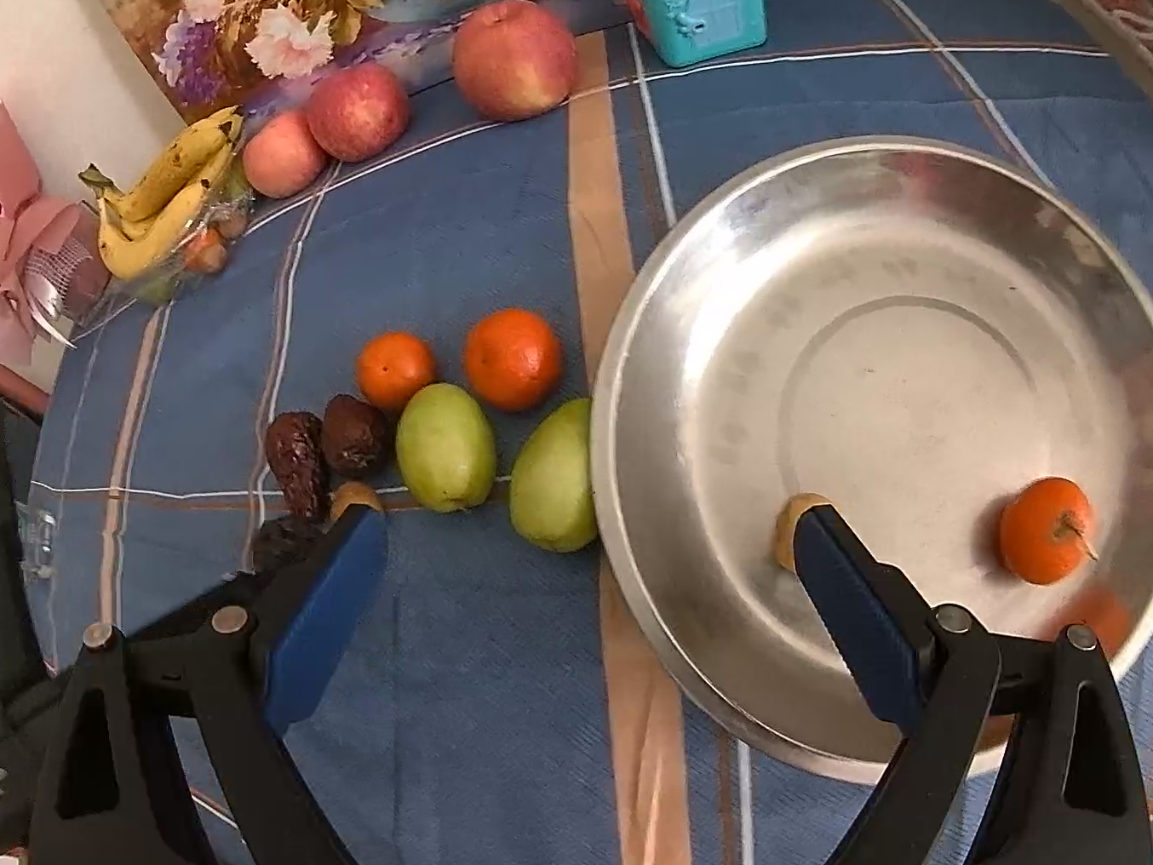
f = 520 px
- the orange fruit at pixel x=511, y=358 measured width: 3.8 centimetres.
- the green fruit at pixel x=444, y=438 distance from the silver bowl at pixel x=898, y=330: 17.7 centimetres.
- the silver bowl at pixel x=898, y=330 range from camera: 17.7 centimetres.
